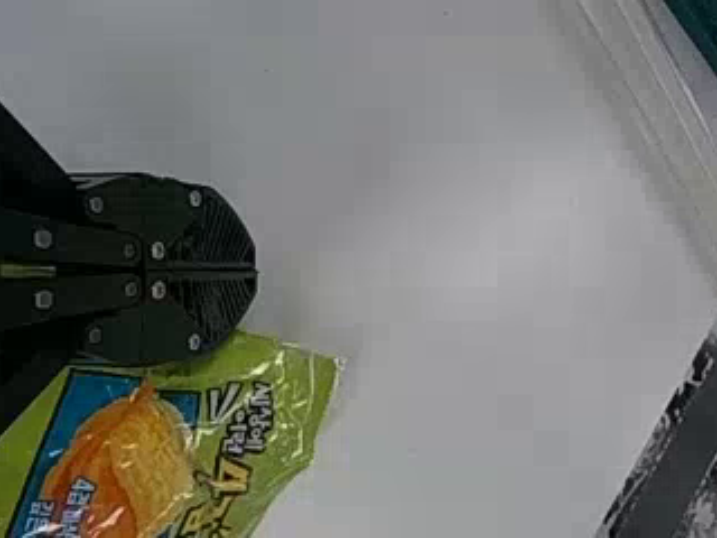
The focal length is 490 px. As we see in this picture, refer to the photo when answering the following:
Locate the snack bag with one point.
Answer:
(135, 465)

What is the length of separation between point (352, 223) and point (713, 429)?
2147 mm

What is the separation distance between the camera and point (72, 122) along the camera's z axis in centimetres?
19.2

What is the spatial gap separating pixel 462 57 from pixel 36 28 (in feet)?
0.60

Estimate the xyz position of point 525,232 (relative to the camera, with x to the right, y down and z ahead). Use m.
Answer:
(0.101, -0.022, 0.284)

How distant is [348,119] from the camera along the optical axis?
233 mm

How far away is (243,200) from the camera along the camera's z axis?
0.22 metres

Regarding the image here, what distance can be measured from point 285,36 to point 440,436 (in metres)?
0.22

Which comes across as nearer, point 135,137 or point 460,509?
point 135,137

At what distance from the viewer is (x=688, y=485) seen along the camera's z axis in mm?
1731

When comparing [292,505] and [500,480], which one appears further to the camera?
[500,480]

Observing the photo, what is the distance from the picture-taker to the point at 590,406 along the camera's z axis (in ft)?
1.08

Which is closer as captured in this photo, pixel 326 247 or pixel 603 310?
pixel 326 247

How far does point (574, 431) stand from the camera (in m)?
0.32

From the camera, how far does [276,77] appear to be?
8.56 inches

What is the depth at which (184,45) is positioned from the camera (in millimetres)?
203

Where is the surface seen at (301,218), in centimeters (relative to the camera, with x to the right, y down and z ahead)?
(-2.6, -2.4, 23.0)

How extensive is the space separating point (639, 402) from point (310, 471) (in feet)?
0.86
